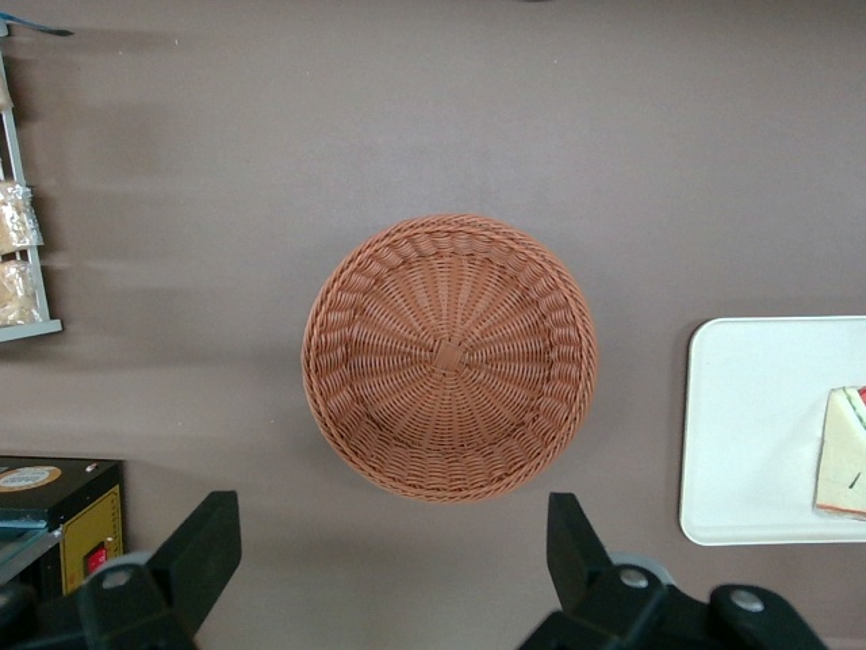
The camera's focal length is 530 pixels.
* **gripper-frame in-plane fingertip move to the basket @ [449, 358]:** 29 millimetres right, 42 millimetres down
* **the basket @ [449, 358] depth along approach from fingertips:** 398 millimetres
